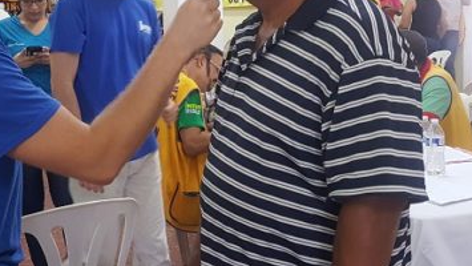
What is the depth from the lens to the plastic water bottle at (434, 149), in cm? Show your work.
Edges: (433, 116), (436, 175)
Physical size across the line of sight ≈ 20.1 cm
Apparent size = √((436 - 433)² + (175 - 116)²) = 59 px
Focal length ≈ 690 px
Distance from the camera = focal length · physical size / apparent size = 690 · 20.1 / 59 = 235.1 cm
